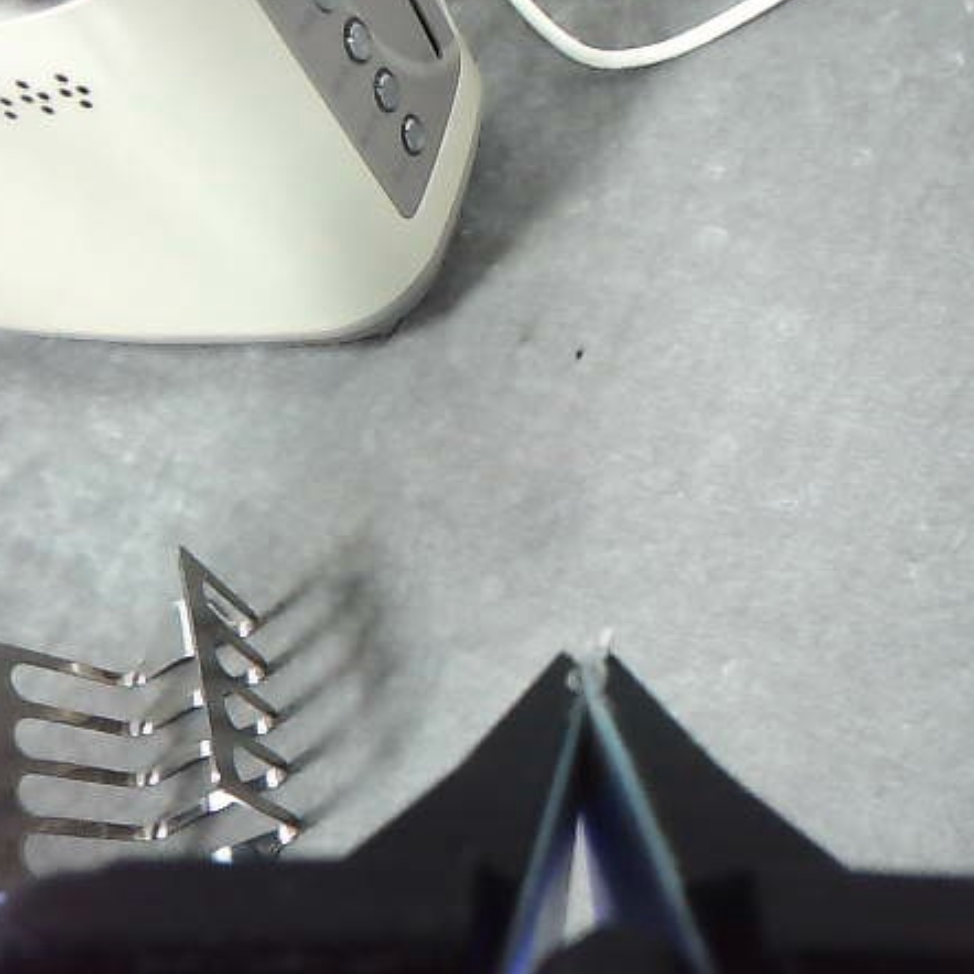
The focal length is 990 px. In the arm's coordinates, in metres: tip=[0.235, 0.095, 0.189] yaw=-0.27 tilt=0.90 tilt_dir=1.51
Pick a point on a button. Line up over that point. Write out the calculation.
Button: at (388, 87)
Going straight down, the gripper lands at: (756, 864)
Gap right in the image ≈ -0.099 m
Gap up in the image ≈ 0.240 m
Image right, in the arm's axes = (cos(yaw), sin(yaw)) = (cos(-0.27), sin(-0.27)) = (0.964, -0.267)
Image up, in the arm's axes = (-sin(yaw), cos(yaw)) = (0.267, 0.964)
Move = gap right × image right + gap up × image up = -0.099 × (0.964, -0.267) + 0.240 × (0.267, 0.964) = (-0.031, 0.258) m
Target = tip + move = (0.235, 0.095) + (-0.031, 0.258) = (0.204, 0.353) m
Length of the move = √((-0.031)² + 0.258²) = 0.260 m
Lined up before the move (within 0.02 m)? 0.260 ≥ 0.02, so no
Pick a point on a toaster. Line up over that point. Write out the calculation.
Toaster: at (148, 146)
Going straight down, the gripper lands at: (756, 864)
Gap right in the image ≈ -0.151 m
Gap up in the image ≈ 0.185 m
Image right, in the arm's axes = (cos(yaw), sin(yaw)) = (cos(-0.27), sin(-0.27)) = (0.964, -0.267)
Image up, in the arm's axes = (-sin(yaw), cos(yaw)) = (0.267, 0.964)
Move = gap right × image right + gap up × image up = -0.151 × (0.964, -0.267) + 0.185 × (0.267, 0.964) = (-0.096, 0.219) m
Target = tip + move = (0.235, 0.095) + (-0.096, 0.219) = (0.139, 0.314) m
Length of the move = √((-0.096)² + 0.219²) = 0.239 m
Lined up before the move (within 0.02 m)? 0.239 ≥ 0.02, so no
